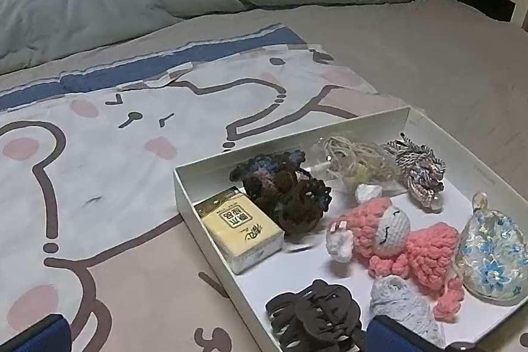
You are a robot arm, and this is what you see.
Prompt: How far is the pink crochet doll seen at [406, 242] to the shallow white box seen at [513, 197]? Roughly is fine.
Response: About 159 mm.

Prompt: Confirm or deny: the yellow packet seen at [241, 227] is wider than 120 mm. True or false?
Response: False.

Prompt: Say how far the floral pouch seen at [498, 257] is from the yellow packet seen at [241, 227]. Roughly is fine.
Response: About 252 mm.

